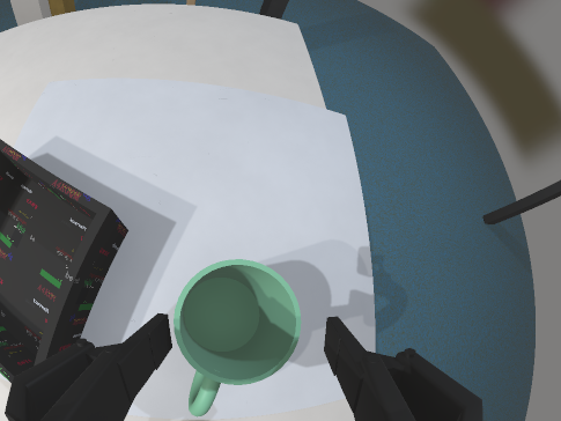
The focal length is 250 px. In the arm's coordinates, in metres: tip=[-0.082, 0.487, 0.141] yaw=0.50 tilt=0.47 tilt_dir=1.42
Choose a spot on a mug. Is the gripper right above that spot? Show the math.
Mug: at (235, 326)
Spot straight below the gripper: (225, 323)
Error right in the image ~ 0.008 m
Error up in the image ~ -0.003 m
Image right, in the arm's axes = (cos(yaw), sin(yaw)) = (cos(0.50), sin(0.50)) = (0.878, 0.479)
Image up, in the arm's axes = (-sin(yaw), cos(yaw)) = (-0.479, 0.878)
Move = error right * image right + error up * image up = 0.008 * (0.878, 0.479) + (-0.003) * (-0.479, 0.878) = (0.008, 0.001) m
Goal = tip + move = (-0.082, 0.487) + (0.008, 0.001) = (-0.074, 0.488) m
Distance to move = sqrt(0.008**2 + 0.001**2) = 0.008 m
Lined up (within 0.02 m)? 0.008 < 0.02, so yes
